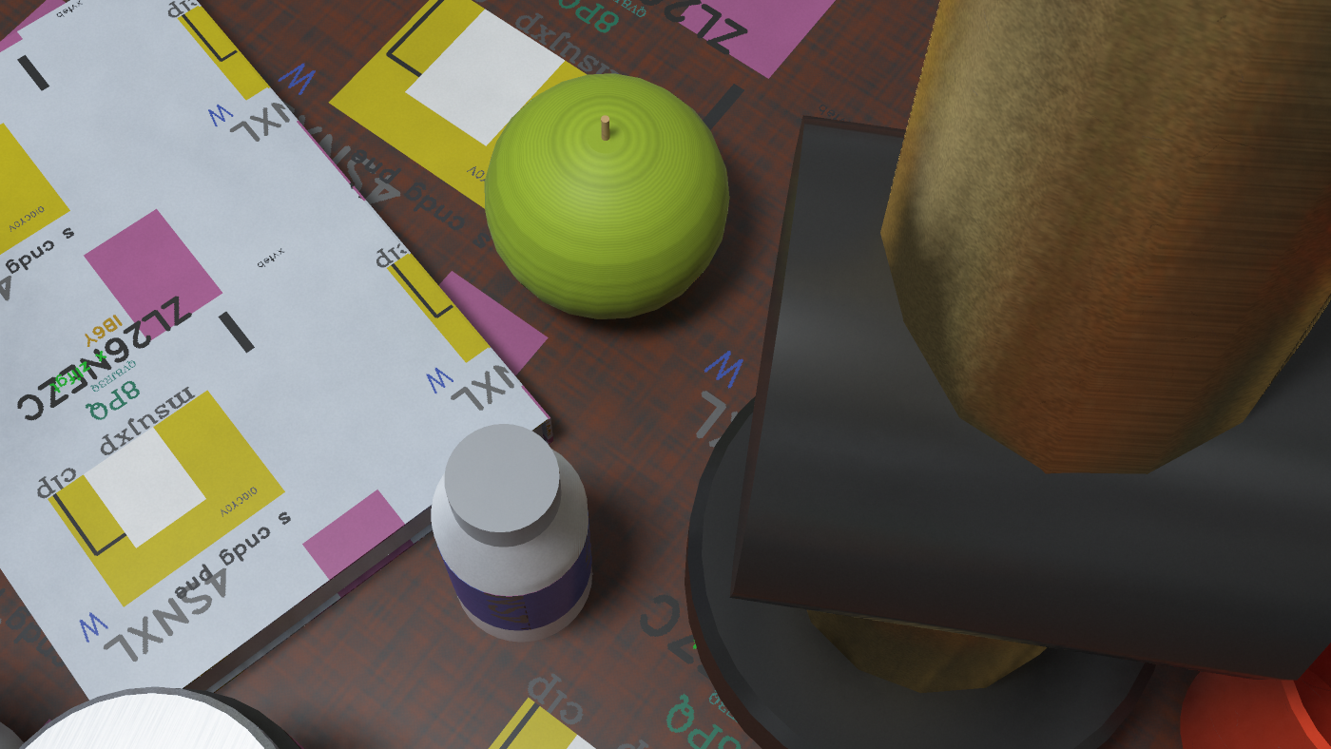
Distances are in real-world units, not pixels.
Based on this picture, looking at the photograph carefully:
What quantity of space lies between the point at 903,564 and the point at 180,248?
29.7 centimetres

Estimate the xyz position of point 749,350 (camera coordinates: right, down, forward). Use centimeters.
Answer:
(2.8, -0.8, 51.9)

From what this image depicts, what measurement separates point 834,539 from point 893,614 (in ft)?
0.098

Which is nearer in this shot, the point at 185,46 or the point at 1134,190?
the point at 1134,190

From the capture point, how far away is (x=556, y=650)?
0.477 meters

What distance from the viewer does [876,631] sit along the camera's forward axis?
0.404 meters

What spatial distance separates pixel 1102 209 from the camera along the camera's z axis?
0.236 meters

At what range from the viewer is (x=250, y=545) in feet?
1.528

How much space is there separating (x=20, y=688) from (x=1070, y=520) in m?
0.331

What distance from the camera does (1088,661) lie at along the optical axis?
44.4 cm

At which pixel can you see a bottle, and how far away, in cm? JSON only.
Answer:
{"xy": [513, 533], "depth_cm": 39.8}

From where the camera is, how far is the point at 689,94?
558 millimetres

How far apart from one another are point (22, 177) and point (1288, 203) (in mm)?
422

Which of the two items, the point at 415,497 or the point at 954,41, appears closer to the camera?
the point at 954,41

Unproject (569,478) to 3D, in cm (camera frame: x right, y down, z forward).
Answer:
(-2.7, 2.9, 42.4)

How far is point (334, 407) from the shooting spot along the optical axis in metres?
0.484

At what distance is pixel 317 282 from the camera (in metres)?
0.501
